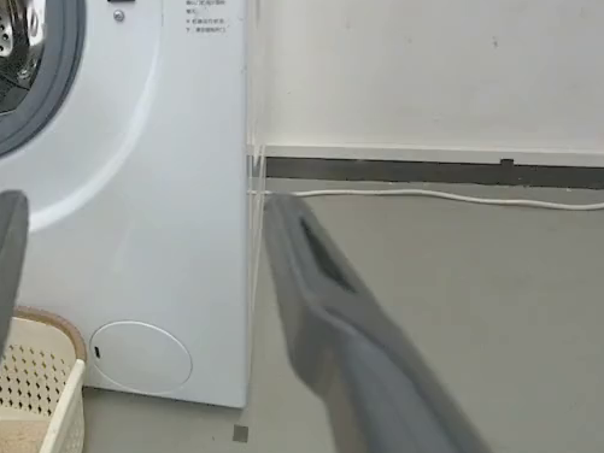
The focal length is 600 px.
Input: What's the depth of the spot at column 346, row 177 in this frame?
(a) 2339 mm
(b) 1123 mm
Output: (b) 1123 mm
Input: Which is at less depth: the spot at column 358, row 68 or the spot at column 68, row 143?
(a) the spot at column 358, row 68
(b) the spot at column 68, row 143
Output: (b) the spot at column 68, row 143
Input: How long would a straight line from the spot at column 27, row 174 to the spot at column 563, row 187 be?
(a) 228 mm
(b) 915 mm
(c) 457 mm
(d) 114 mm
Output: (b) 915 mm
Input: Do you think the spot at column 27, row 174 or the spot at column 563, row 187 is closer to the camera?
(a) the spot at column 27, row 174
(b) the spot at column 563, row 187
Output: (a) the spot at column 27, row 174
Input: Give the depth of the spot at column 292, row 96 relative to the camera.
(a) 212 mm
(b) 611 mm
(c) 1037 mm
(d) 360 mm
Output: (c) 1037 mm
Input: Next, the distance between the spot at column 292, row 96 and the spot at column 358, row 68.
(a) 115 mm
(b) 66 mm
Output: (a) 115 mm
